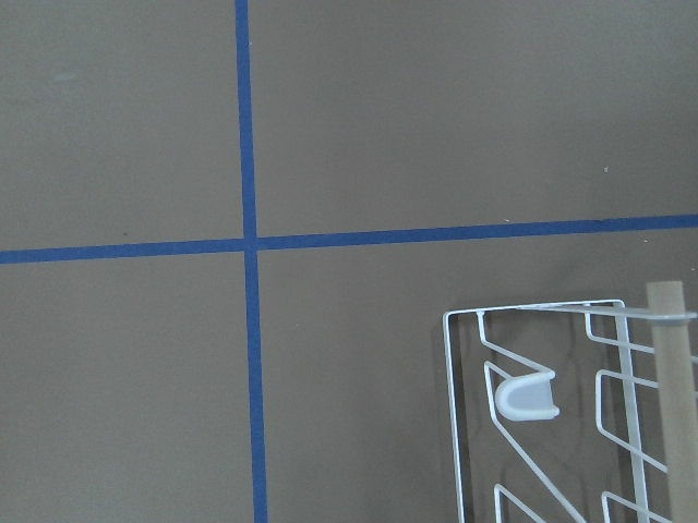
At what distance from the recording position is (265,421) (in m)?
0.386

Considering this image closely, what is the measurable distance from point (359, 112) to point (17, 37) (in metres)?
0.289

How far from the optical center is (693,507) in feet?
0.673

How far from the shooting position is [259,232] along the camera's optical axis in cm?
39.7

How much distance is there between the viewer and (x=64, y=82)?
41.1cm

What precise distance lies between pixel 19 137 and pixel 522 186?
40.5cm

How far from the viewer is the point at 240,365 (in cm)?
38.9

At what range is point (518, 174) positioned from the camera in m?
0.395

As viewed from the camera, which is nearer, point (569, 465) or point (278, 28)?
point (569, 465)

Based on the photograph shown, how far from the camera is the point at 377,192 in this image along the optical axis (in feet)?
1.302

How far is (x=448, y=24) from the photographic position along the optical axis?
406 millimetres

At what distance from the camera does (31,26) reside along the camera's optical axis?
41.5 cm

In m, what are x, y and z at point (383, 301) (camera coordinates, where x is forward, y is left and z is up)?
(0.390, -0.026, -0.029)

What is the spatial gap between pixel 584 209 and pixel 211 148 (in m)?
0.296

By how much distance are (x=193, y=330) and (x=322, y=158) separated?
0.551ft

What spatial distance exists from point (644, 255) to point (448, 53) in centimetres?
21.9

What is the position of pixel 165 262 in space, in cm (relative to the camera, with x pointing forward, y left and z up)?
(39.7, 14.4, 0.1)

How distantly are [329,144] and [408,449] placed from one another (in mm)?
243

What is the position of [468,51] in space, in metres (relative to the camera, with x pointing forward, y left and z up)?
(0.404, -0.095, 0.169)

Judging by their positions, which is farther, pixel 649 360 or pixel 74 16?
pixel 74 16
